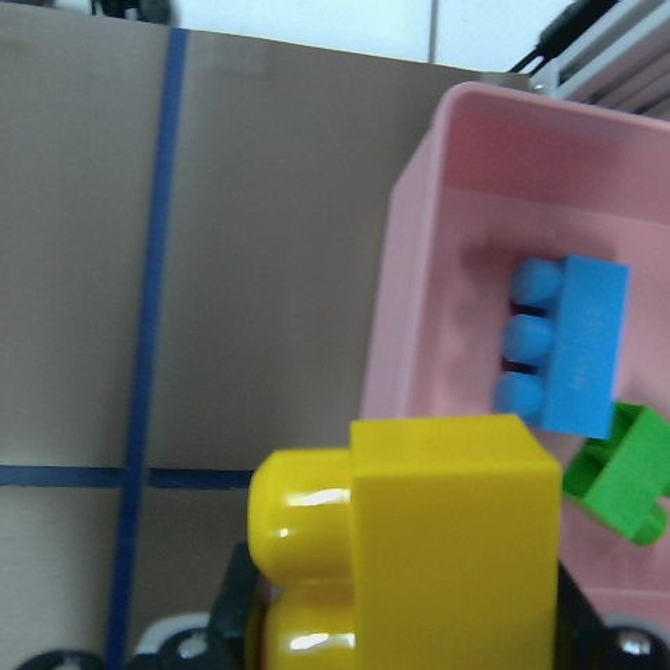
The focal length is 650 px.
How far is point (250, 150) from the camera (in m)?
0.35
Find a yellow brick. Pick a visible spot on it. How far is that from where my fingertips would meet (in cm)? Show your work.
Where the fingertips would meet: pixel (400, 569), depth ≈ 16.0 cm
Yellow brick: pixel (419, 538), depth ≈ 12.3 cm
Ahead = object depth - fingertip depth = 12.3 - 16.0 = -3.7 cm
Right of the fingertips ≈ 0.1 cm
Down from the fingertips ≈ -1.9 cm
Distance = sqrt(ahead^2 + right^2 + down^2) = sqrt((-3.7)^2 + 0.1^2 + (-1.9)^2) = 4.2 cm
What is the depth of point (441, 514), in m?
0.12
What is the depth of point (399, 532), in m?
0.12
